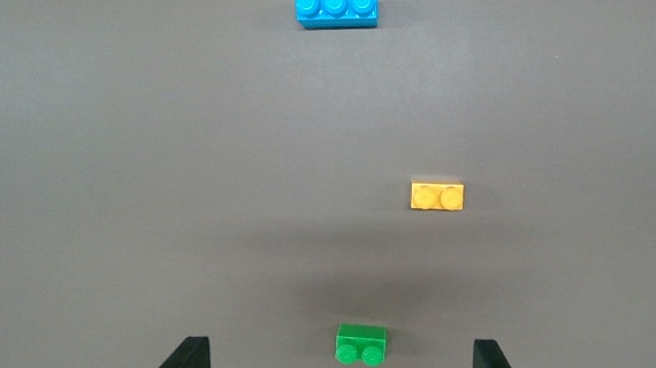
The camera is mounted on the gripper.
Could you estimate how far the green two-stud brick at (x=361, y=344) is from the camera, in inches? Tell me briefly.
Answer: The green two-stud brick at (x=361, y=344) appears at a camera distance of 22.1 inches.
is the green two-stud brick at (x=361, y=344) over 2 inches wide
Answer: Yes
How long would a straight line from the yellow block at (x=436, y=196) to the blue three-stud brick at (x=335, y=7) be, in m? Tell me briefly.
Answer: From the yellow block at (x=436, y=196) to the blue three-stud brick at (x=335, y=7) it is 0.249 meters.
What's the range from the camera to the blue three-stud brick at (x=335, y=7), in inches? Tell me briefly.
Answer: In camera coordinates, the blue three-stud brick at (x=335, y=7) has a depth of 20.1 inches.
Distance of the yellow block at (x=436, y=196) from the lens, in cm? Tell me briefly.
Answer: Along the camera's viewing axis, the yellow block at (x=436, y=196) is 53.5 centimeters out.
